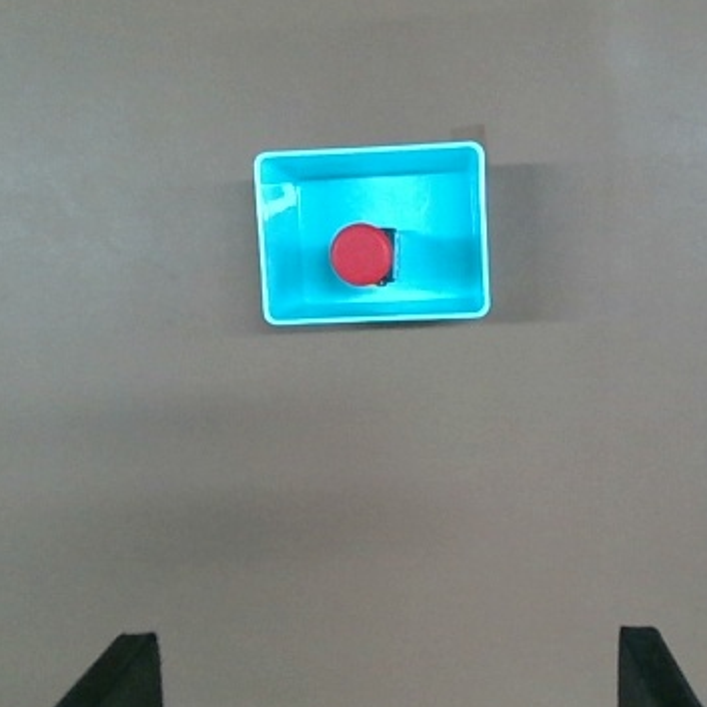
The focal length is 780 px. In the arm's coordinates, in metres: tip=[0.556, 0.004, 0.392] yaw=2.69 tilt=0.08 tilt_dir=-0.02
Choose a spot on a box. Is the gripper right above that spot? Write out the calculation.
Box: pixel (449, 239)
Going straight down, the gripper lands at: (470, 373)
Gap right in the picture ~ -0.013 m
Gap up in the picture ~ 0.096 m
Picture right, in the arm's axes = (cos(yaw), sin(yaw)) = (cos(2.69), sin(2.69)) = (-0.900, 0.436)
Picture up, in the arm's axes = (-sin(yaw), cos(yaw)) = (-0.436, -0.900)
Move = gap right * picture right + gap up * picture up = -0.013 * (-0.900, 0.436) + 0.096 * (-0.436, -0.900) = (-0.030, -0.092) m
Goal = tip + move = (0.556, 0.004) + (-0.030, -0.092) = (0.526, -0.088) m
Length of the move = sqrt((-0.030)**2 + (-0.092)**2) = 0.097 m
Lined up (within 0.02 m)? 0.097 >= 0.02, so no
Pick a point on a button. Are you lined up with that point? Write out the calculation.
Button: pixel (361, 255)
Going straight down, the gripper lands at: (470, 373)
Gap right in the picture ~ -0.062 m
Gap up in the picture ~ 0.085 m
Picture right, in the arm's axes = (cos(yaw), sin(yaw)) = (cos(2.69), sin(2.69)) = (-0.900, 0.436)
Picture up, in the arm's axes = (-sin(yaw), cos(yaw)) = (-0.436, -0.900)
Move = gap right * picture right + gap up * picture up = -0.062 * (-0.900, 0.436) + 0.085 * (-0.436, -0.900) = (0.019, -0.104) m
Goal = tip + move = (0.556, 0.004) + (0.019, -0.104) = (0.575, -0.100) m
Length of the move = sqrt(0.019**2 + (-0.104)**2) = 0.106 m
Lined up (within 0.02 m)? 0.106 >= 0.02, so no
